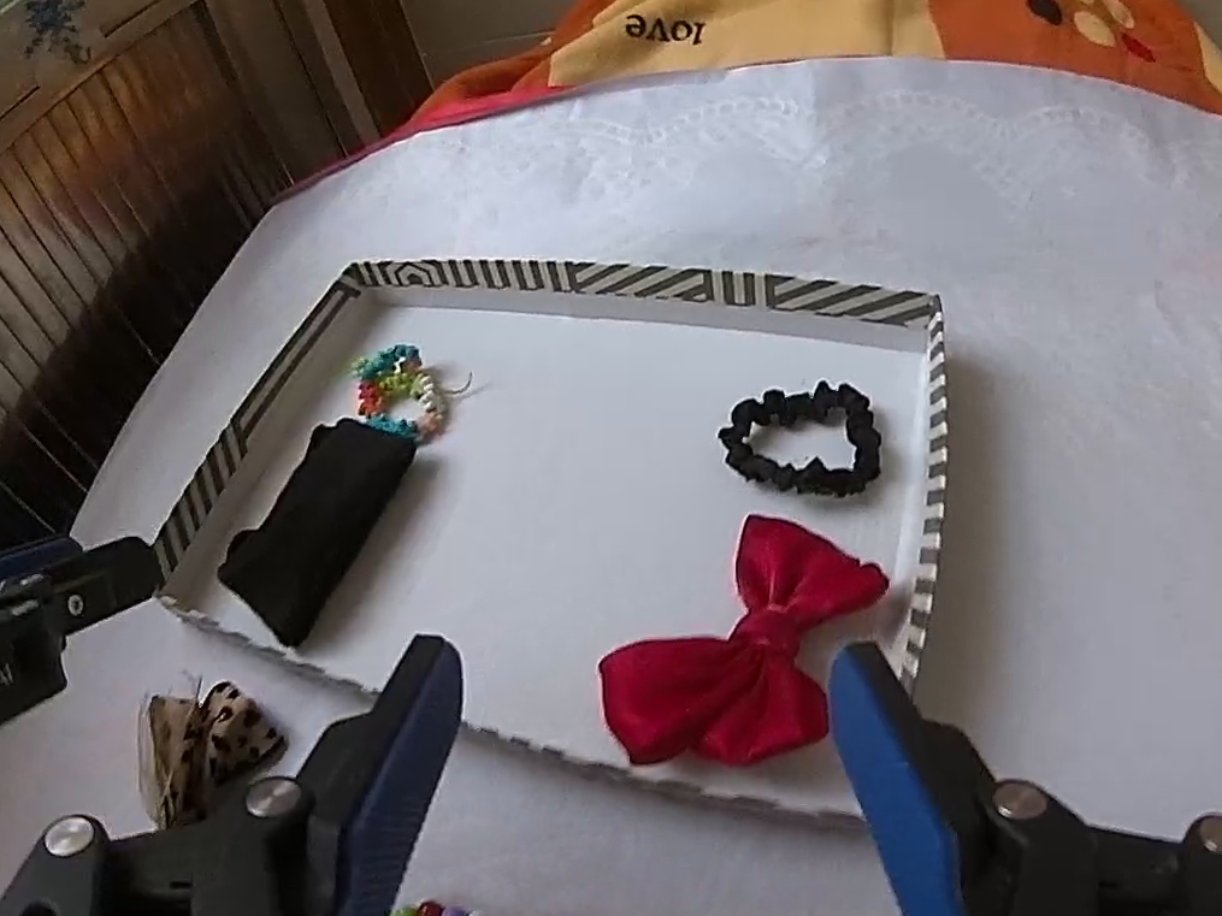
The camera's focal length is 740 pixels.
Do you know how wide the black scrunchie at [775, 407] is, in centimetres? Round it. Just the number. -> 7
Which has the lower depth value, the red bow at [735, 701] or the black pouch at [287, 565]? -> red bow
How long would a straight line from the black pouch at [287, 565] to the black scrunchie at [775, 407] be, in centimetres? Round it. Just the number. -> 22
